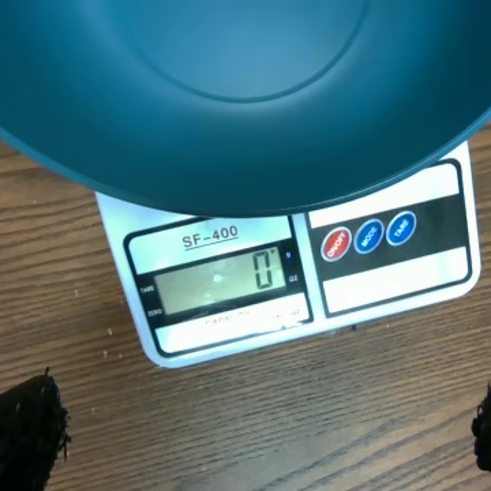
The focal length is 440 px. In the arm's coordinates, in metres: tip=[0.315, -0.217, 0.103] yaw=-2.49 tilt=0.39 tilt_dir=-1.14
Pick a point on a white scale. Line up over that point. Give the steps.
White scale: at (242, 284)
Spot straight below the gripper: (259, 309)
Error right in the picture ≈ -0.007 m
Error up in the picture ≈ 0.010 m
Picture right, in the arm's axes = (cos(yaw), sin(yaw)) = (cos(-2.49), sin(-2.49)) = (-0.795, -0.606)
Picture up, in the arm's axes = (-sin(yaw), cos(yaw)) = (0.606, -0.795)
Move = error right * picture right + error up * picture up = -0.007 * (-0.795, -0.606) + 0.010 * (0.606, -0.795) = (0.012, -0.004) m
New position = tip + move = (0.315, -0.217) + (0.012, -0.004) = (0.327, -0.221) m
Length of the move = sqrt(0.012^2 + (-0.004)^2) = 0.013 m
Already lined up (within 0.02 m)? 0.013 < 0.02, so yes
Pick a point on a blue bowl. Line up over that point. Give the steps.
Blue bowl: at (220, 108)
Spot straight below the gripper: (259, 309)
Error right in the picture ≈ -0.017 m
Error up in the picture ≈ 0.081 m
Picture right, in the arm's axes = (cos(yaw), sin(yaw)) = (cos(-2.49), sin(-2.49)) = (-0.795, -0.606)
Picture up, in the arm's axes = (-sin(yaw), cos(yaw)) = (0.606, -0.795)
Move = error right * picture right + error up * picture up = -0.017 * (-0.795, -0.606) + 0.081 * (0.606, -0.795) = (0.063, -0.054) m
New position = tip + move = (0.315, -0.217) + (0.063, -0.054) = (0.378, -0.271) m
Length of the move = sqrt(0.063^2 + (-0.054)^2) = 0.083 m
Already lined up (within 0.02 m)? 0.083 >= 0.02, so no
